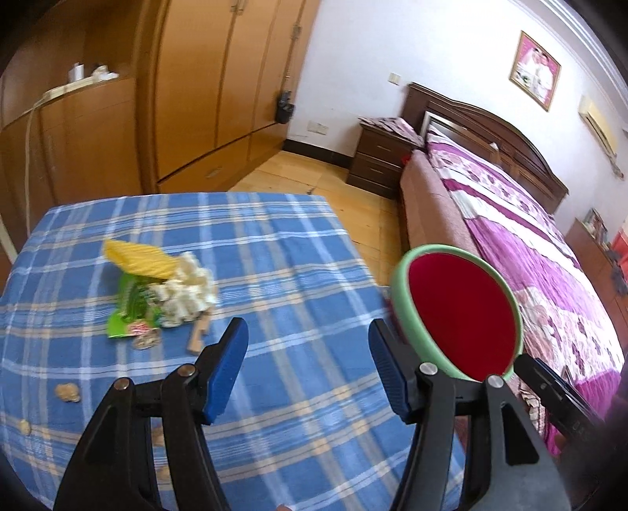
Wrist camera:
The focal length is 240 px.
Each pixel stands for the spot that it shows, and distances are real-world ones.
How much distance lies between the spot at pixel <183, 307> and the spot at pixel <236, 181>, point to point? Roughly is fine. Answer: The distance of the spot at pixel <183, 307> from the spot at pixel <236, 181> is about 143 cm.
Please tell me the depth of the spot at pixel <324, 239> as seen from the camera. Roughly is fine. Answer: Along the camera's viewing axis, the spot at pixel <324, 239> is 35 cm out.
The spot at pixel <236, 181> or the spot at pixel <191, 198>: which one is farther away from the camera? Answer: Comparing how far the spot at pixel <236, 181> and the spot at pixel <191, 198> are from the camera, the farther is the spot at pixel <236, 181>.
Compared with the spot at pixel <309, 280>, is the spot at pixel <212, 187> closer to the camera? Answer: no
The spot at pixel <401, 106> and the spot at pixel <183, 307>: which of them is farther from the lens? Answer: Ranking the spot at pixel <401, 106> and the spot at pixel <183, 307> by depth, the farther comes out as the spot at pixel <401, 106>.
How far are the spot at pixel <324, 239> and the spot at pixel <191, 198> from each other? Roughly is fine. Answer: Going straight from the spot at pixel <324, 239> to the spot at pixel <191, 198> covers 23 cm.
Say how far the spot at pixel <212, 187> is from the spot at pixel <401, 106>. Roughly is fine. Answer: The distance from the spot at pixel <212, 187> to the spot at pixel <401, 106> is 164 cm.
